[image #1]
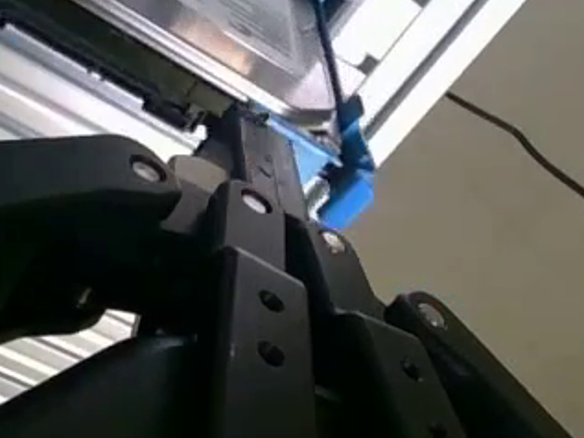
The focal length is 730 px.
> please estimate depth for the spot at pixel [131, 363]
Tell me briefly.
Looks like 0.08 m.
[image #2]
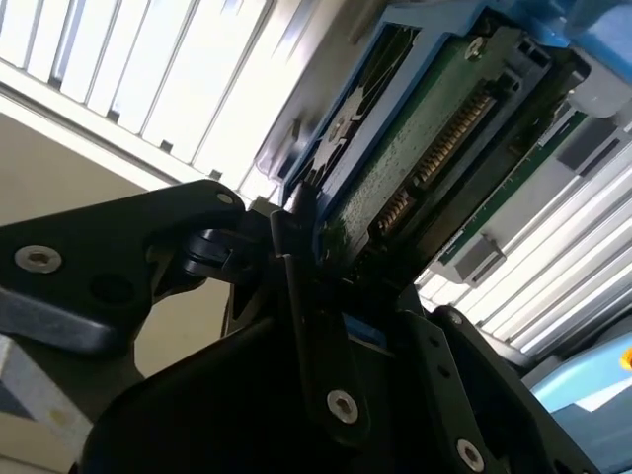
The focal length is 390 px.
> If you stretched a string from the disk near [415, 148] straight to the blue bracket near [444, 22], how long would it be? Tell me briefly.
About 0.04 m, straight-line.
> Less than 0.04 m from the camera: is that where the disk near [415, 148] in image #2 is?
no
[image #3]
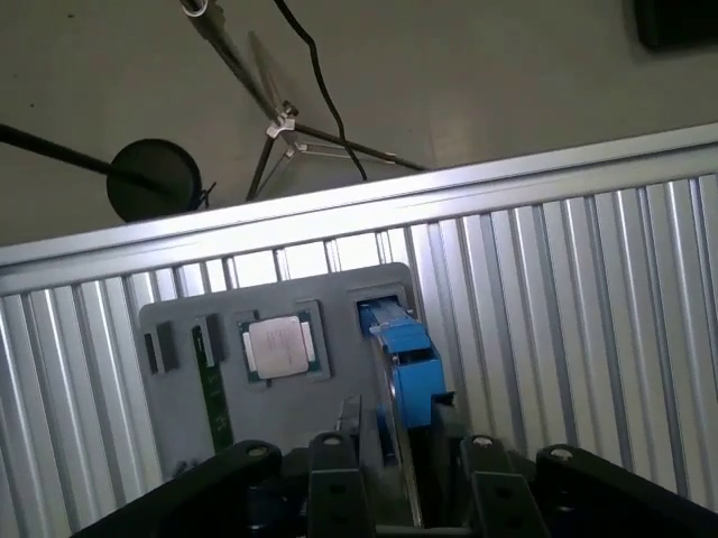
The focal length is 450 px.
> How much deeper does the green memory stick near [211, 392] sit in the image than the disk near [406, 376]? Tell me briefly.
Just about 0.13 m.
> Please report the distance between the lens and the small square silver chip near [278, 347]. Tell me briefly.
Roughly 0.32 m from the viewpoint.
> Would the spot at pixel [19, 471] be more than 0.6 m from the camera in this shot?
no
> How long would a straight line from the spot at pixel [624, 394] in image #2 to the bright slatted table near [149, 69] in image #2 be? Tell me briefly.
Around 0.49 m, point to point.
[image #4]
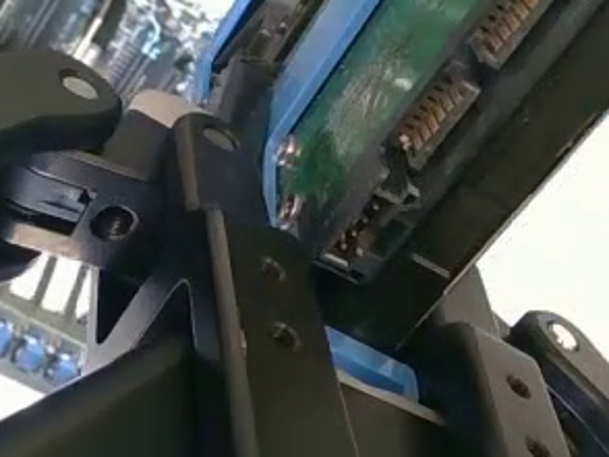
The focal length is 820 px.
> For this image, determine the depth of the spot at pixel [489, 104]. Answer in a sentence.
The spot at pixel [489, 104] sits about 0.10 m away.
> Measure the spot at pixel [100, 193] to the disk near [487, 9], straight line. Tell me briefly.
approx 0.05 m
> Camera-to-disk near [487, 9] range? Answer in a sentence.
It's 0.10 m away.
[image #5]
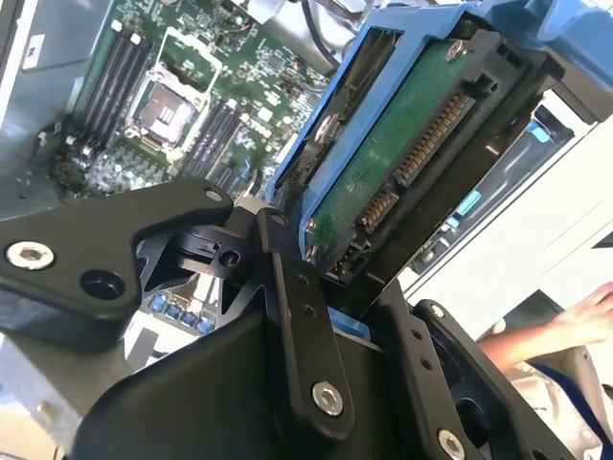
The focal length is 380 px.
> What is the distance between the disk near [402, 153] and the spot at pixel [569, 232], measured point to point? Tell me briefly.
Approximately 0.60 m.
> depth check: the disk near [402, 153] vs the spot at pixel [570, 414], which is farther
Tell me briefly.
Probably the spot at pixel [570, 414].
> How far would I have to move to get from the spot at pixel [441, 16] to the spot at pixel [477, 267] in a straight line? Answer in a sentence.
I'd say 0.57 m.
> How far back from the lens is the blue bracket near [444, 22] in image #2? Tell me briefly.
Depth: 0.11 m.
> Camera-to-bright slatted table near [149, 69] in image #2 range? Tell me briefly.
Estimated at 0.26 m.
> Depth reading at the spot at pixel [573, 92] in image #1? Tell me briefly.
1.27 m.
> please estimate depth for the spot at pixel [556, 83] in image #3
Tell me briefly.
Around 1.13 m.
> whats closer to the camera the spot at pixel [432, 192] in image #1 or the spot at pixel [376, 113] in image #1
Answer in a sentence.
It looks like the spot at pixel [376, 113] in image #1 is nearer.
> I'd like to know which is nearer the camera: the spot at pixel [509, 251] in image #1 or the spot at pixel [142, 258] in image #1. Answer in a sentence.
It looks like the spot at pixel [142, 258] in image #1 is nearer.
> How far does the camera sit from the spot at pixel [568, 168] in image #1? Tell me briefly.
1.37 m.
